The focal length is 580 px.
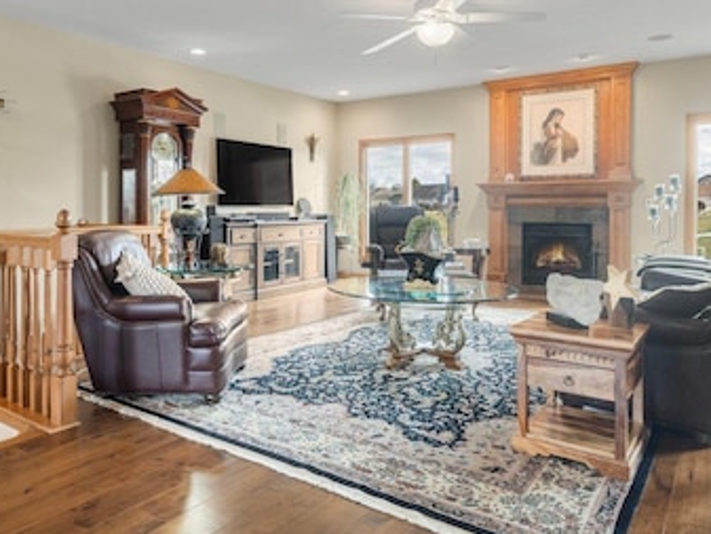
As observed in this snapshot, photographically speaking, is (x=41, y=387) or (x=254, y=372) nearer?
(x=41, y=387)

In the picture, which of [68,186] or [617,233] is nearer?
[68,186]

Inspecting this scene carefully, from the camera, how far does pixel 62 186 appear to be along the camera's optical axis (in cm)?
503

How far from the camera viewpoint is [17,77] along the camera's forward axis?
462cm

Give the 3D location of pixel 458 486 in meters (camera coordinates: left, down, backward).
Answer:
(-0.40, 0.85, -2.42)

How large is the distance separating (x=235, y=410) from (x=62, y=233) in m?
1.28

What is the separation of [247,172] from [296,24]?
8.48 ft

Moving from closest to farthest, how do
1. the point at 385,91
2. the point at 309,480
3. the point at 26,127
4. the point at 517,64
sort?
the point at 309,480 < the point at 26,127 < the point at 517,64 < the point at 385,91

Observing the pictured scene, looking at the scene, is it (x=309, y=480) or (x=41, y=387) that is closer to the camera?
(x=309, y=480)

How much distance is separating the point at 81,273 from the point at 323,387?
1543 millimetres

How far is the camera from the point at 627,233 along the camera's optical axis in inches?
259

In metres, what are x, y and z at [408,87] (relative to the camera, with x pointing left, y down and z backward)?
(-0.68, -2.41, -7.58)

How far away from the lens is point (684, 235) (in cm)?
644

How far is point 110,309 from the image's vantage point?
10.5 feet

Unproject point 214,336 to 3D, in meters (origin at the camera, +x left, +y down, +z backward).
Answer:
(0.79, 0.37, -3.21)

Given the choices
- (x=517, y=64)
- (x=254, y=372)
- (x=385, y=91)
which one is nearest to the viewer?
(x=254, y=372)

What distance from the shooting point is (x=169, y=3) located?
13.7 ft

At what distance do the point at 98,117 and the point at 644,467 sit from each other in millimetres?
5059

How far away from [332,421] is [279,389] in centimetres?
57

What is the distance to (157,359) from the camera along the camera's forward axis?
323cm

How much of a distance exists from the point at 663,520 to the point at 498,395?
126 centimetres

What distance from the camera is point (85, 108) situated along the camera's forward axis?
5163mm

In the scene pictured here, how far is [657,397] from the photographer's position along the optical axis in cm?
298
